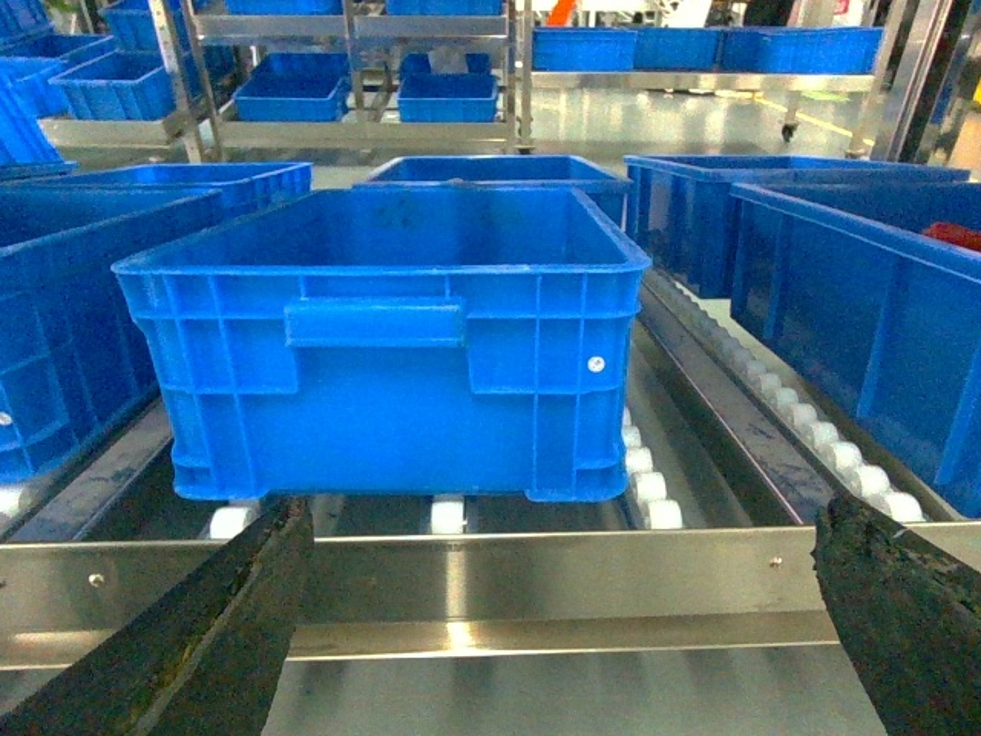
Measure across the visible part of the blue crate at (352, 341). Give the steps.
True span ≈ 29.4 cm
Endpoints: (148, 340), (627, 344)
Apparent span = √((627 - 148)² + (344 - 340)²) = 479 px
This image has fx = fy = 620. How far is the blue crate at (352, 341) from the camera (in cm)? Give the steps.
Distance from the camera = focal length × true span / apparent span = 620 × 29.4 / 479 = 38.1 cm
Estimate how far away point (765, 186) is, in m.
0.78
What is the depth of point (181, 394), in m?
0.39
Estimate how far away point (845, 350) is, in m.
0.55
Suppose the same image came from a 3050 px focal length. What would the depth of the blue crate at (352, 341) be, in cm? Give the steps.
Distance from the camera = focal length × true span / apparent span = 3050 × 29.4 / 479 = 187.2 cm
